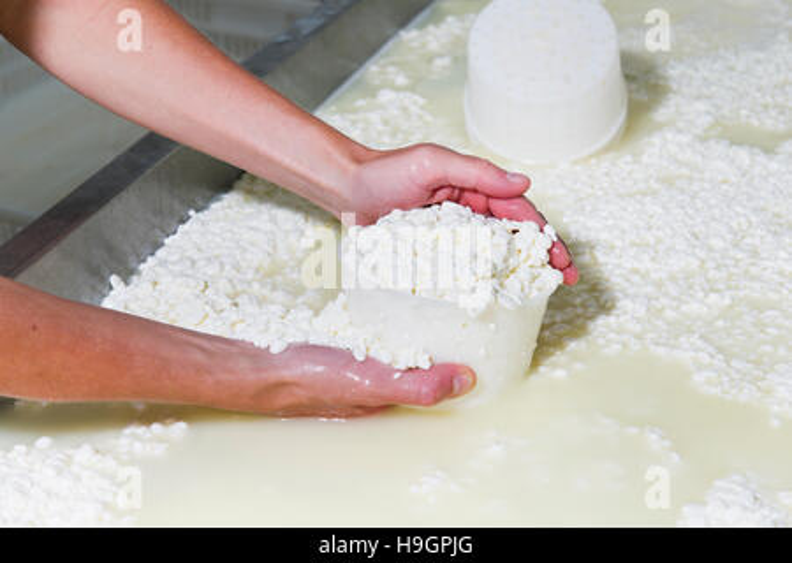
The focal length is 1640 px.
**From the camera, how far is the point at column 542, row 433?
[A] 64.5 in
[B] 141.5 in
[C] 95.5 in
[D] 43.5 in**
D

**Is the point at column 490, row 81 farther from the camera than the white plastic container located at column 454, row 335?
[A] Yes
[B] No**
A

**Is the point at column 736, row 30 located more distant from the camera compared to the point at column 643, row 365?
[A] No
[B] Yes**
B

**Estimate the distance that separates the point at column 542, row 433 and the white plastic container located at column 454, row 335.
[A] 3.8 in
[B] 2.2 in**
A

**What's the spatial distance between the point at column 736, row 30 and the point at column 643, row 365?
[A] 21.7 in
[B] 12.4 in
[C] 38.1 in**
A

